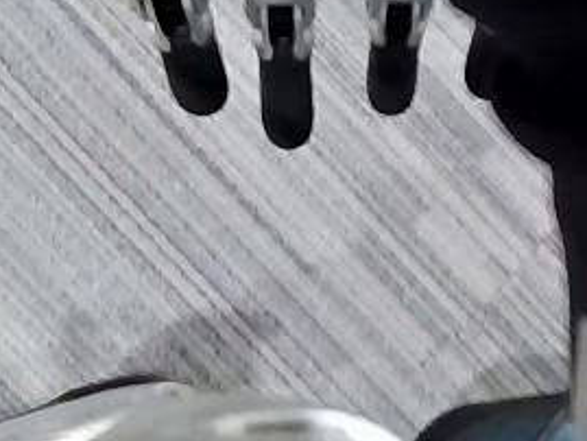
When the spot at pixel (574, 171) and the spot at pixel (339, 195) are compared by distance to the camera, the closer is the spot at pixel (574, 171).
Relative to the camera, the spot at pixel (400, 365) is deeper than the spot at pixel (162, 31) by 442 millimeters.
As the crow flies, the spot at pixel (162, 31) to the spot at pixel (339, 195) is 477 millimeters.
